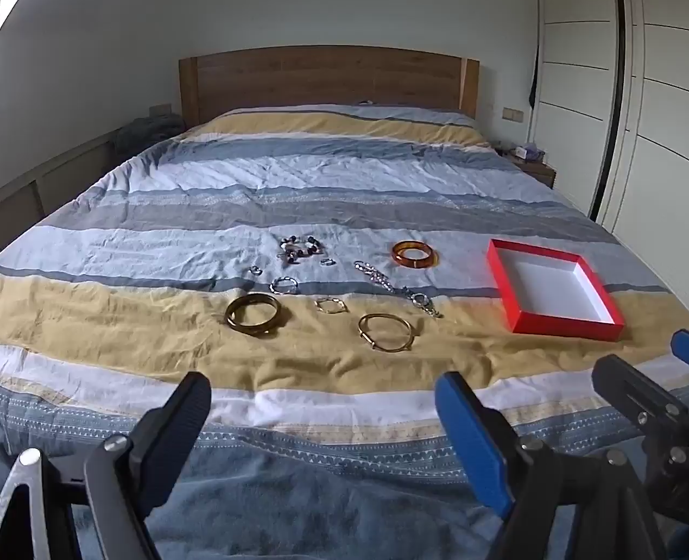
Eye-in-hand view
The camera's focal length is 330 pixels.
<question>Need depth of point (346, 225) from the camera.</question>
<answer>64.8 centimeters</answer>
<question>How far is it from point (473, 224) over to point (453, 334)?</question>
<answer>36.1 centimeters</answer>
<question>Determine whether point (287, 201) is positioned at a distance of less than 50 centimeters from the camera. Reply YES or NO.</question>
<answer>NO</answer>
